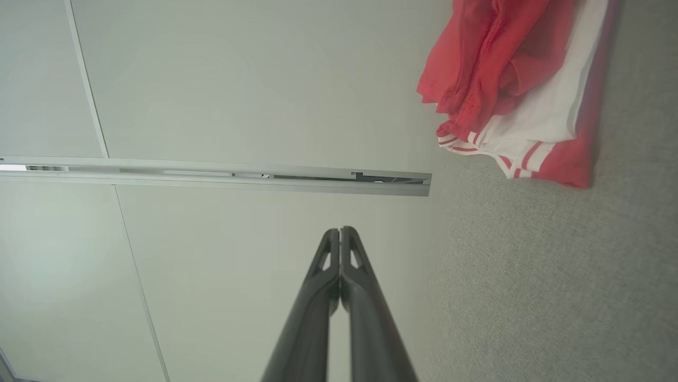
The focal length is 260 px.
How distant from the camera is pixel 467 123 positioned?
243mm

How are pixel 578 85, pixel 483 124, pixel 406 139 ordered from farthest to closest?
pixel 406 139
pixel 483 124
pixel 578 85

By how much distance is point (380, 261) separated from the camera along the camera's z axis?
2.703 ft

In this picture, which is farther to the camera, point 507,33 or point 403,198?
point 403,198

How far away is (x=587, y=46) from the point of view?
16.9 centimetres

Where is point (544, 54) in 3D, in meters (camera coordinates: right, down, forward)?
(0.162, -0.123, 0.198)

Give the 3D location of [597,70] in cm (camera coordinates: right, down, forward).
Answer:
(17.6, -9.6, 16.8)

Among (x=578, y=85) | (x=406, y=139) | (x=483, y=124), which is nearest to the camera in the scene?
(x=578, y=85)

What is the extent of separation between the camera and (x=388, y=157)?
73.6 cm

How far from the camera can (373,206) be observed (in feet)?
2.577

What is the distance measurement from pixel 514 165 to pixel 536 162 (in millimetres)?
22

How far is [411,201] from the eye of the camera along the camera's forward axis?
30.48 inches

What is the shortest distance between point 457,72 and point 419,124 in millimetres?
486

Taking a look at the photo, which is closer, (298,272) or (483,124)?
(483,124)

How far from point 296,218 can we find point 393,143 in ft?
1.143

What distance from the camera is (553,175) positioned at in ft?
0.601

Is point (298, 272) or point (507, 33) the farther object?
point (298, 272)

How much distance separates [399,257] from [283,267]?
36.7cm

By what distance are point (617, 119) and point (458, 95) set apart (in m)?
0.119

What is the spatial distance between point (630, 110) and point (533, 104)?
0.073 meters

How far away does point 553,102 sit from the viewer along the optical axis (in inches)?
7.59

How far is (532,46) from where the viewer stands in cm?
20.3

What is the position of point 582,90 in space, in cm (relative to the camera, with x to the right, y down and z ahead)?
(16.7, -8.3, 17.1)
